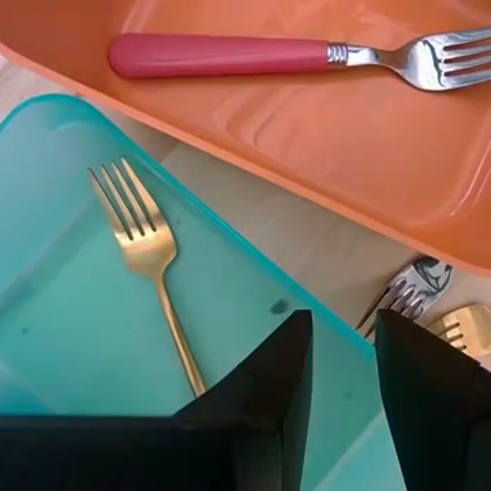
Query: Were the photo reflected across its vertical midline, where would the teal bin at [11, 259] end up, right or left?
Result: Right.
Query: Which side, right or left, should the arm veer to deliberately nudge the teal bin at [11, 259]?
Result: Left.
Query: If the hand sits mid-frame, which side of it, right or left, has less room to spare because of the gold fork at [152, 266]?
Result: Left.
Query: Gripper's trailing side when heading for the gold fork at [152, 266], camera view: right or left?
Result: Right.
